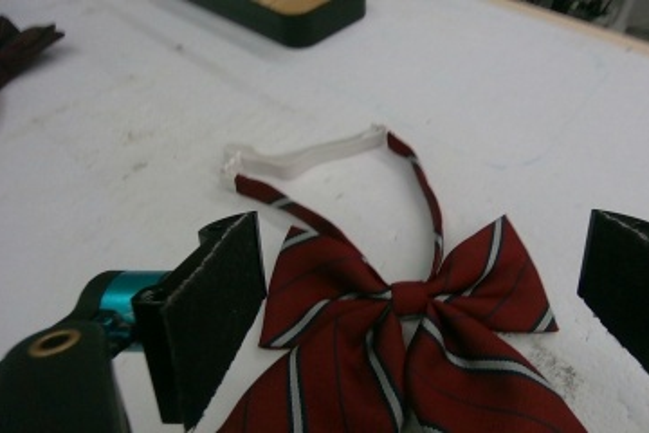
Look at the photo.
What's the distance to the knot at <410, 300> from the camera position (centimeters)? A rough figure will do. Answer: 17 cm
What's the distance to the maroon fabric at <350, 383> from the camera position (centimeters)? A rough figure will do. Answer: 15 cm
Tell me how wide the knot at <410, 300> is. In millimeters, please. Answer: 16 mm
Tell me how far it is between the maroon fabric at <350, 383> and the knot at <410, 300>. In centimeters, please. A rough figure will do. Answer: 4 cm
